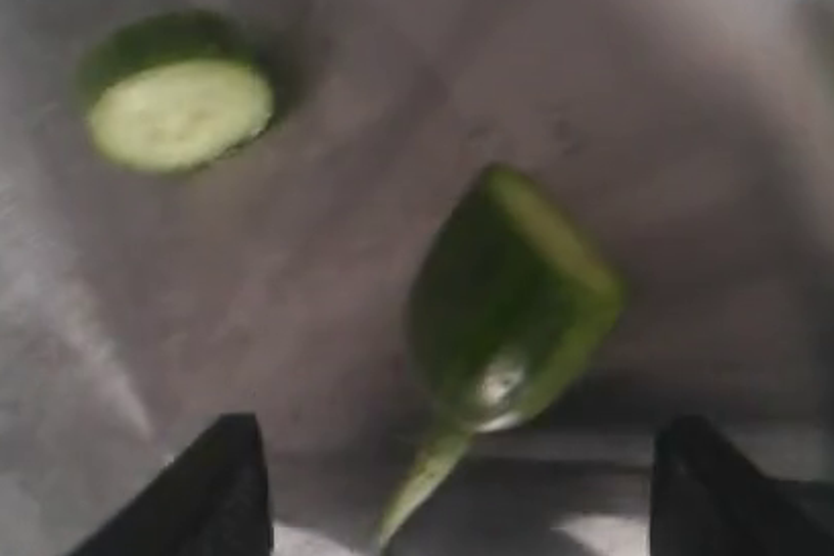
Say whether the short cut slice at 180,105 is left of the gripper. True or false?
True
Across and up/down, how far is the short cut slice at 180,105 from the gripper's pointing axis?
3.9 centimetres to the left, 3.7 centimetres up
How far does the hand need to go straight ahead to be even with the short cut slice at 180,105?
3.8 centimetres
